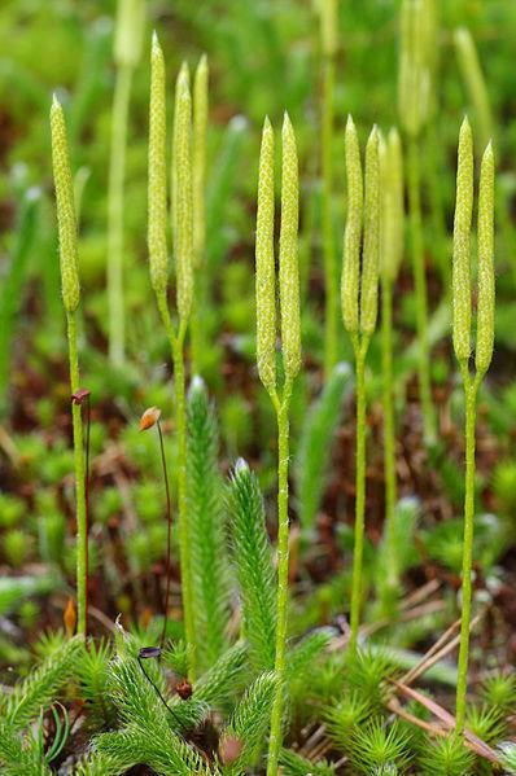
which is bigger between the pale yellow-green cone located at 266,263 and the clubmoss plant located at 287,356
the clubmoss plant
Find the distance between the clubmoss plant located at 287,356 and the camera. Give it in inches.
9.6 inches
real length of the feathery green shoot located at 206,525? Give it in inches.
2.1 inches
